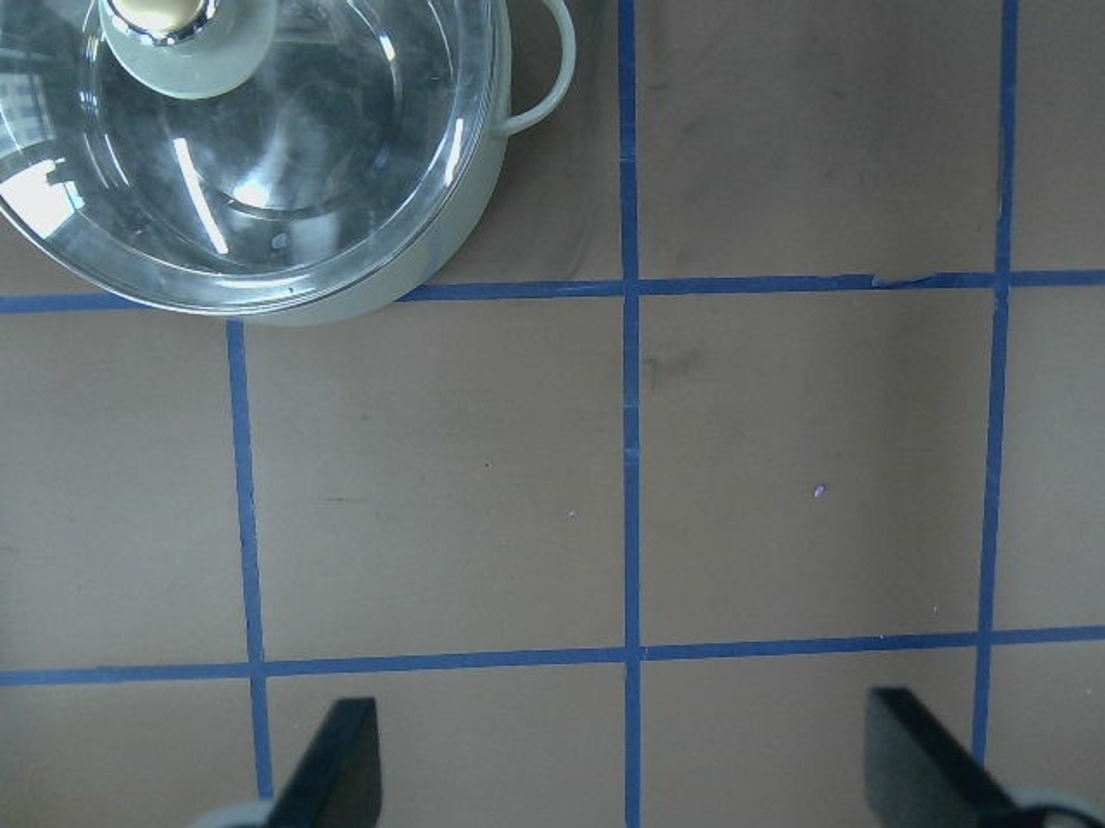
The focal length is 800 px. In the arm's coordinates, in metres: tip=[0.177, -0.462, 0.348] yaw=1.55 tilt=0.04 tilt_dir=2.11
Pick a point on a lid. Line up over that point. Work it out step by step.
Lid: pixel (346, 192)
Where the gripper would land: (558, 467)
Offset right in the picture ~ -0.101 m
Offset up in the picture ~ 0.150 m
Picture right, in the arm's axes = (cos(yaw), sin(yaw)) = (cos(1.55), sin(1.55)) = (0.021, 1.000)
Picture up, in the arm's axes = (-sin(yaw), cos(yaw)) = (-1.000, 0.021)
Move = offset right * picture right + offset up * picture up = -0.101 * (0.021, 1.000) + 0.150 * (-1.000, 0.021) = (-0.152, -0.098) m
Goal = tip + move = (0.177, -0.462) + (-0.152, -0.098) = (0.025, -0.560) m
Distance to move = sqrt((-0.152)**2 + (-0.098)**2) = 0.181 m
Already lined up (within 0.02 m)? 0.181 >= 0.02, so no
